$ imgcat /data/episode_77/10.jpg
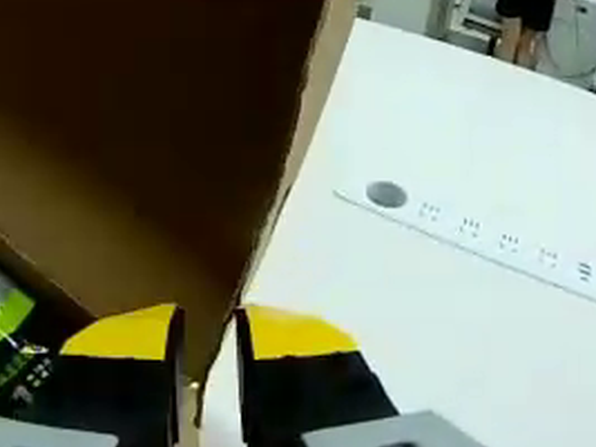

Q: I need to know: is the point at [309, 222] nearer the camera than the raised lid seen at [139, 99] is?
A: No
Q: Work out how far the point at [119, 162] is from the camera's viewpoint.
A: 18.5 cm
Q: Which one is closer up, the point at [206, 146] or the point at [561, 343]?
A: The point at [206, 146]
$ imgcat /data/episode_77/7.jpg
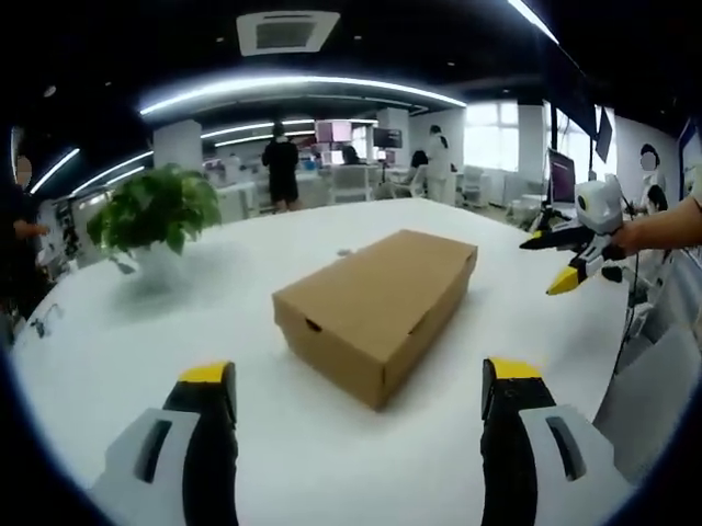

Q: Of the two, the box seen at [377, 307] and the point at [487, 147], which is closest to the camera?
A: The box seen at [377, 307]
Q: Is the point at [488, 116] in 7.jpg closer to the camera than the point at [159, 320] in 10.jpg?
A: No
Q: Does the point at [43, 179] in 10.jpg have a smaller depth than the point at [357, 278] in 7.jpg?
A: Yes
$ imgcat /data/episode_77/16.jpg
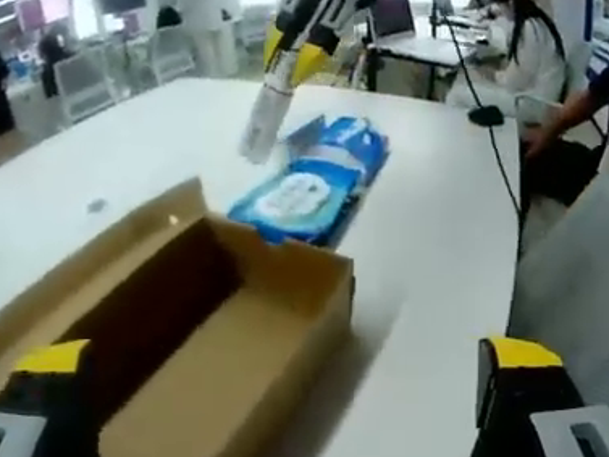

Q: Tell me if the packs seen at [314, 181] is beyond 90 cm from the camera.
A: No
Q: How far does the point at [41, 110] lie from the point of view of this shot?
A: 208.2 cm
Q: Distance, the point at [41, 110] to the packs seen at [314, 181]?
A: 287.2 cm
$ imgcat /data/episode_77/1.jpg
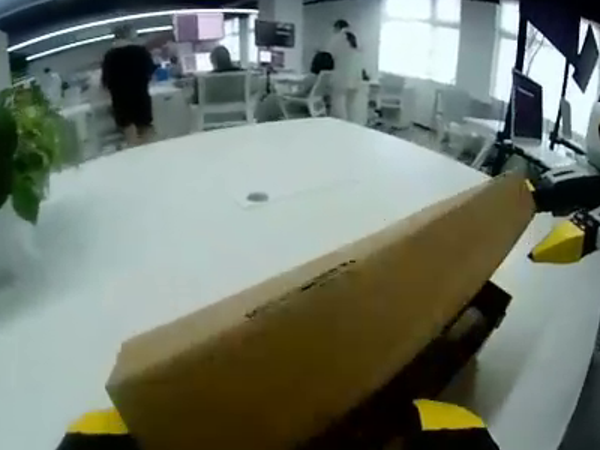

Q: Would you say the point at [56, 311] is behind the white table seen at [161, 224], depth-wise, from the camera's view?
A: No
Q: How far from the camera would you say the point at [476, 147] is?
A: 228.3 cm
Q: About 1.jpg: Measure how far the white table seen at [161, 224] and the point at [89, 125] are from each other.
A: 282.1 cm
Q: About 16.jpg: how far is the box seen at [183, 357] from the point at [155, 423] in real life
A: 7.1 cm
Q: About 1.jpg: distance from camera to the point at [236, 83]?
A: 253.2 cm
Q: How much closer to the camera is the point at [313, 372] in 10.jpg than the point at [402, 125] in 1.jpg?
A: 466.6 cm
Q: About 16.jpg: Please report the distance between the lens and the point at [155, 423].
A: 23.2 cm
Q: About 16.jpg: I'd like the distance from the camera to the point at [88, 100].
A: 214.2 cm
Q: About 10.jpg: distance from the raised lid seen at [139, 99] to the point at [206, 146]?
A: 3.7 cm
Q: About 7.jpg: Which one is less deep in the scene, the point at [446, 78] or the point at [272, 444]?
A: The point at [272, 444]
